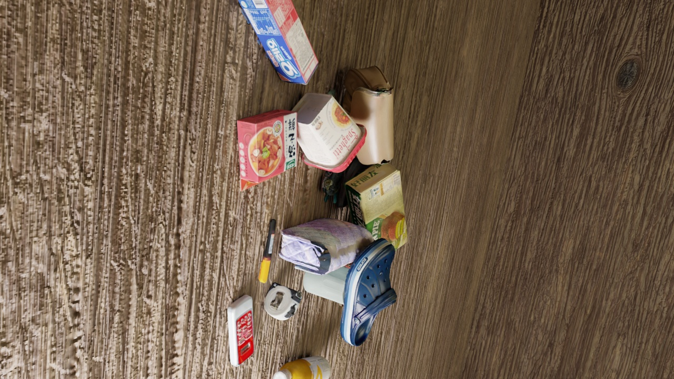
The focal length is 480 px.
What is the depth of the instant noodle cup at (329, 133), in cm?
91.7
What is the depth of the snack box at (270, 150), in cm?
83.9
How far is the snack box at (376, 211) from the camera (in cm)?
111.6
